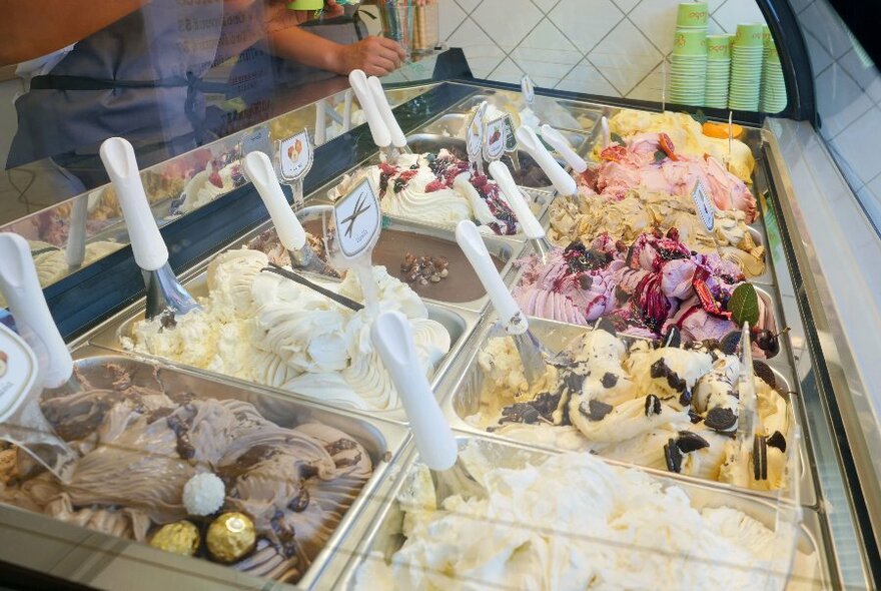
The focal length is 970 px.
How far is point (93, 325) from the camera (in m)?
0.966
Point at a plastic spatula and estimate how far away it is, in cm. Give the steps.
Pixel: (143, 231)
Opposite edges: (111, 137), (175, 314)
Size in pixels = sqrt((175 - 111)^2 + (314 - 137)^2) = 188 px
Actual size: about 17.7 cm
Depth = focal length * actual size / size in pixels = 970 * 17.7 / 188 = 91.3 cm
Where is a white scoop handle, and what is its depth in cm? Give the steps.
Pixel: (414, 390)
Opposite edges: (382, 314), (447, 468)
Size in pixels = sqrt((447 - 382)^2 + (468 - 314)^2) = 167 px
Actual size: about 11.5 cm
Depth = focal length * actual size / size in pixels = 970 * 11.5 / 167 = 66.8 cm
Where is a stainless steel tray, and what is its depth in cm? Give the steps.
Pixel: (198, 287)
Opposite edges: (93, 330), (463, 345)
Size in pixels = sqrt((463 - 93)^2 + (345 - 330)^2) = 370 px
Actual size: about 38.3 cm
Depth = focal length * actual size / size in pixels = 970 * 38.3 / 370 = 100.4 cm
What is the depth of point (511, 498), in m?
0.713
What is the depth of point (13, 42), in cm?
102.6
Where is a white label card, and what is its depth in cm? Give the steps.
Pixel: (357, 220)
Opposite edges: (349, 259), (365, 178)
Size in pixels = sqrt((365 - 349)^2 + (259 - 178)^2) = 83 px
Actual size: about 7.7 cm
Depth = focal length * actual size / size in pixels = 970 * 7.7 / 83 = 90.0 cm
